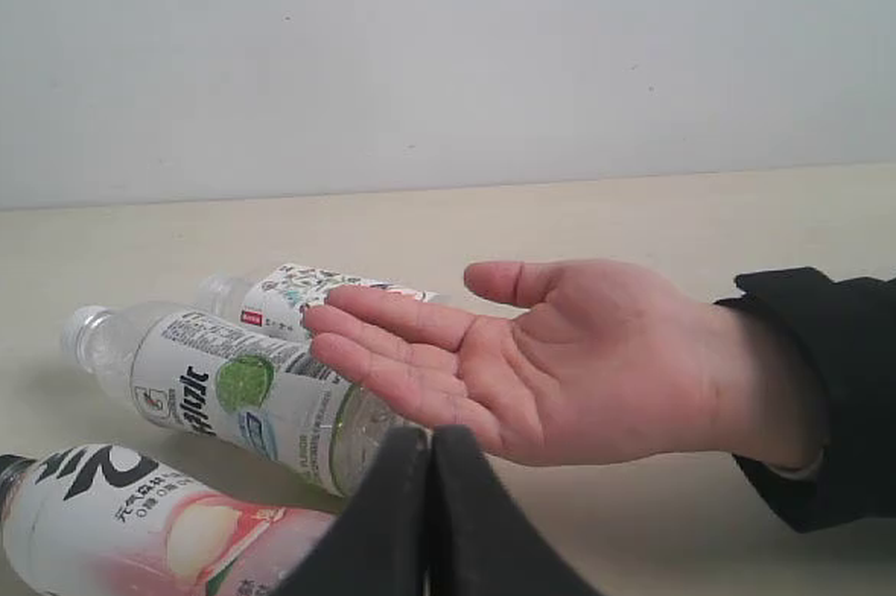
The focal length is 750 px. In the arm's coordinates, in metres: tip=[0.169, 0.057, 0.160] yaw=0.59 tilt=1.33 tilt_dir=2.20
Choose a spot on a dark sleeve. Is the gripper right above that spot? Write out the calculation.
Dark sleeve: pixel (851, 326)
Where the gripper would land: below the image
Error right in the image ≈ 0.130 m
Error up in the image ≈ 0.115 m
Image right, in the arm's axes = (cos(yaw), sin(yaw)) = (cos(0.59), sin(0.59)) = (0.831, 0.556)
Image up, in the arm's axes = (-sin(yaw), cos(yaw)) = (-0.556, 0.831)
Move = error right × image right + error up × image up = 0.130 × (0.831, 0.556) + 0.115 × (-0.556, 0.831) = (0.044, 0.168) m
Goal = tip + move = (0.169, 0.057) + (0.044, 0.168) = (0.213, 0.225) m
Distance to move = √(0.044² + 0.168²) = 0.174 m
Lined up (within 0.02 m)? 0.174 ≥ 0.02, so no
